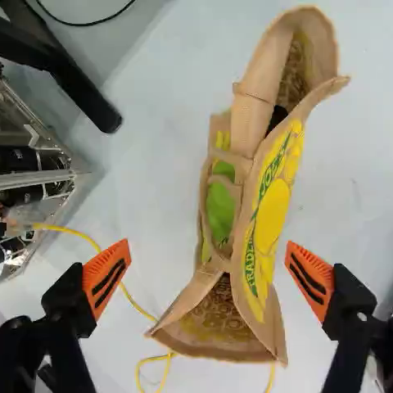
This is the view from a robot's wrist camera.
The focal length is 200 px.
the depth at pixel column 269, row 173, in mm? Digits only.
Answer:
319
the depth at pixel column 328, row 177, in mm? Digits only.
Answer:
466
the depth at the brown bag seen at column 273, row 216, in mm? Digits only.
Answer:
402
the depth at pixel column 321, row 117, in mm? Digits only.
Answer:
448
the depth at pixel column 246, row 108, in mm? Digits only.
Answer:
234
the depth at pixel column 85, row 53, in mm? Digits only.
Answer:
561
